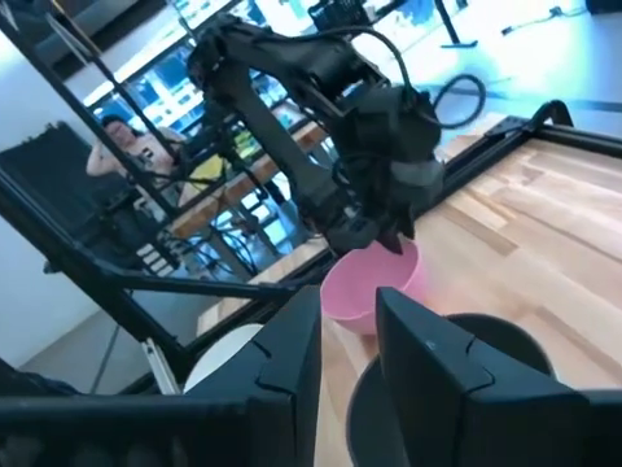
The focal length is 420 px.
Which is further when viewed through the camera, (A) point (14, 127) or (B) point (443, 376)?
(A) point (14, 127)

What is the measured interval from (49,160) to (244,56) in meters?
3.551

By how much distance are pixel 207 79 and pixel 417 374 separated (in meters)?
0.592

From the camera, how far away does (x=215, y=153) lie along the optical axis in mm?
1977

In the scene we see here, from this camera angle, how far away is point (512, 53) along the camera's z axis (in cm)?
352.2

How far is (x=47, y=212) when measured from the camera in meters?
0.631

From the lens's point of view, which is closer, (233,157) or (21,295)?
(233,157)

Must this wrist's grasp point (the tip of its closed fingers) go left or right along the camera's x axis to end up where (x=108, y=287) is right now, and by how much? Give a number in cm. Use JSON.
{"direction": "left", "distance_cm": 33.4}

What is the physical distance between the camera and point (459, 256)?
1.937ft

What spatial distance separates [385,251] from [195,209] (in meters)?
1.369

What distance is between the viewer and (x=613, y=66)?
2462 mm

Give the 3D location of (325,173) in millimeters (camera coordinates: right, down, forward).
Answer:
(24, -94, 656)

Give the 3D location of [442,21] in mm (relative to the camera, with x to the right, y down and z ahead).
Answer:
(1419, -2279, 4467)

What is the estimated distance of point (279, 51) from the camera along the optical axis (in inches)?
18.01

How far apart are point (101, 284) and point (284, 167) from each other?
1.121ft

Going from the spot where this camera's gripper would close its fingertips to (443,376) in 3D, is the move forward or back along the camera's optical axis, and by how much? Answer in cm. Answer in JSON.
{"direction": "back", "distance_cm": 4.2}

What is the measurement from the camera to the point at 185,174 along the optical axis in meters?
2.068

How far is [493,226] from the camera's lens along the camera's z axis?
23.53 inches

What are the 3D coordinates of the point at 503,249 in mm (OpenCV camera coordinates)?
(254, 21, 548)

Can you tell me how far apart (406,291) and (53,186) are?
3564 mm

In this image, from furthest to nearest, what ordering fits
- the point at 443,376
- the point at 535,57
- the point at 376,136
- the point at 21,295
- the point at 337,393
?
the point at 21,295
the point at 535,57
the point at 337,393
the point at 376,136
the point at 443,376

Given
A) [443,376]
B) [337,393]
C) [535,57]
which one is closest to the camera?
[443,376]

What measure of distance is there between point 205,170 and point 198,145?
0.121 metres

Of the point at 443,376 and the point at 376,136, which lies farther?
the point at 376,136

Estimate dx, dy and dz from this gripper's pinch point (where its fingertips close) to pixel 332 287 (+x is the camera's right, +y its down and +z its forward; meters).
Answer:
(0.019, 0.058, 0.490)

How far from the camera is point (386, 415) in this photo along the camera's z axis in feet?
1.025

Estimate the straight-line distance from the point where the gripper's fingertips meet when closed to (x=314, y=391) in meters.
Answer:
0.031
